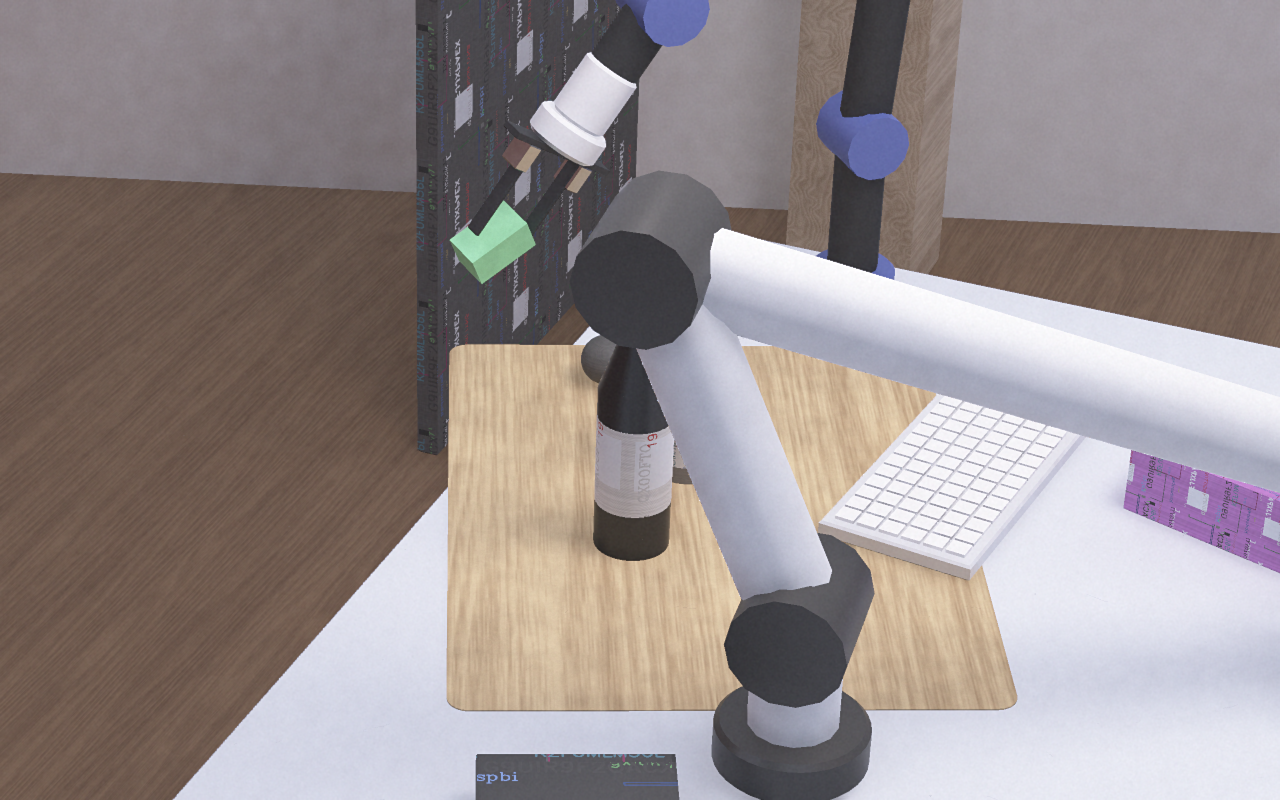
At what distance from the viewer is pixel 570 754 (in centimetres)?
206.4

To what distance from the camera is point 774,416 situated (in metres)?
2.539

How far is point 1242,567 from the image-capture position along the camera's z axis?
93.04 inches

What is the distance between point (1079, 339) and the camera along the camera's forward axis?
80.90 inches

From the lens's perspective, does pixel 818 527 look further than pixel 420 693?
Yes

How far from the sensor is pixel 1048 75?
4.858 meters

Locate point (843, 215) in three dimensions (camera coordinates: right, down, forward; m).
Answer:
(0.181, -0.164, 2.667)

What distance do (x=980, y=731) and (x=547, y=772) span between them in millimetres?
330

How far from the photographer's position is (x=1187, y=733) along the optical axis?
85.43 inches

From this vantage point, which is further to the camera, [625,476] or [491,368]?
[491,368]

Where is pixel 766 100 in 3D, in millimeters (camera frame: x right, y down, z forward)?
(206, -489, 4899)

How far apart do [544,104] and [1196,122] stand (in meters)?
2.583

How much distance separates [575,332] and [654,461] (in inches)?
91.23

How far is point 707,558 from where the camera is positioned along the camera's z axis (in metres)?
2.346

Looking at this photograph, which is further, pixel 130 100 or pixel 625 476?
pixel 130 100

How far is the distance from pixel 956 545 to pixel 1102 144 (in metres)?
2.677

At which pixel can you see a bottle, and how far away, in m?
(631,463), 2.294 m

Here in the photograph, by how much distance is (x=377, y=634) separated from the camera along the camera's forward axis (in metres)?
2.243
